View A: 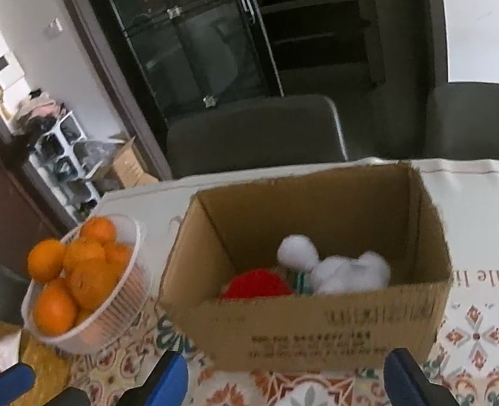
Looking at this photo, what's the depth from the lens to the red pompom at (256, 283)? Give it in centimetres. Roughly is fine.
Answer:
31 cm
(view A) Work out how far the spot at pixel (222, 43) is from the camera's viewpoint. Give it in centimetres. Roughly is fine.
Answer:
140 cm
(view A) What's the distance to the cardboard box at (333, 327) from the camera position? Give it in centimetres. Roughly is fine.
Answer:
24 cm
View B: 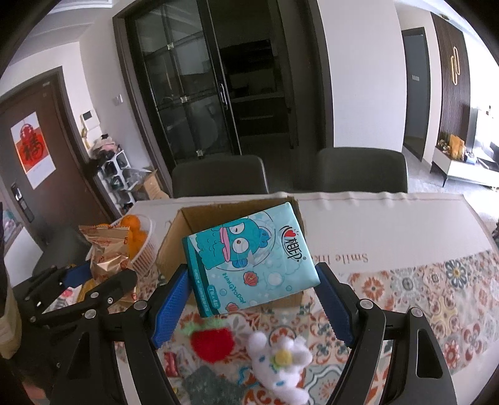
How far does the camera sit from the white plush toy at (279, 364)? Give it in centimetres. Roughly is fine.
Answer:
21 cm
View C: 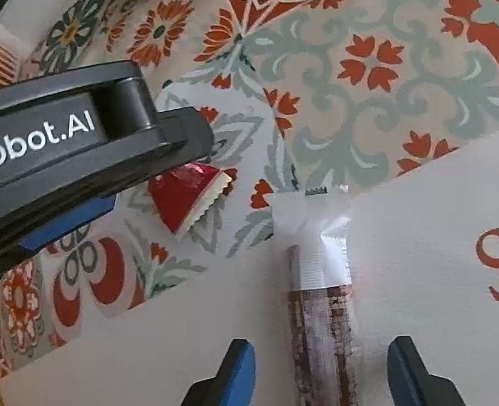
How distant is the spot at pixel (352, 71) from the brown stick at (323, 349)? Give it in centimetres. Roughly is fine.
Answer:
11 cm
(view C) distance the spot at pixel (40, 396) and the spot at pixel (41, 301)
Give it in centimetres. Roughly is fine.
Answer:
7 cm
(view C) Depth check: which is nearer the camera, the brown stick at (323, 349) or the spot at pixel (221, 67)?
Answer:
the brown stick at (323, 349)
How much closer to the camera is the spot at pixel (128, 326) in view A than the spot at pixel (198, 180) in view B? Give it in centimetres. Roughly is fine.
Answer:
23 cm
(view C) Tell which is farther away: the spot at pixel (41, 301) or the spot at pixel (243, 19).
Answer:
the spot at pixel (41, 301)
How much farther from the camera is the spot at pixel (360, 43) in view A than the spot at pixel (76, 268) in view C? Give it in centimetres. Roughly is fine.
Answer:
255 cm
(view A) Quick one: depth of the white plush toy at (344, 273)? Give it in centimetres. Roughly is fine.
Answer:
27 cm
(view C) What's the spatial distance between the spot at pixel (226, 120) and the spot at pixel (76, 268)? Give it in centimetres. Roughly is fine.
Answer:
12 cm
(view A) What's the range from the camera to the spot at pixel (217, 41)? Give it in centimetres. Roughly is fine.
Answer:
140 cm
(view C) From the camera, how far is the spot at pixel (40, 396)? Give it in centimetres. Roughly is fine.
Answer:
22 cm
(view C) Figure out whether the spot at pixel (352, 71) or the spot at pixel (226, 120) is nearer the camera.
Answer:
the spot at pixel (352, 71)
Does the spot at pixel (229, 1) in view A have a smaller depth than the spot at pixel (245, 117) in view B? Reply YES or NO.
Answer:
YES
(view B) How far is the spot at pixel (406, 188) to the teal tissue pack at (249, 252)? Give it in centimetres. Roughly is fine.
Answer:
72 cm
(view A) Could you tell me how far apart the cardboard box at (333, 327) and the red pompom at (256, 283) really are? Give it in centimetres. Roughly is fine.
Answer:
10 cm
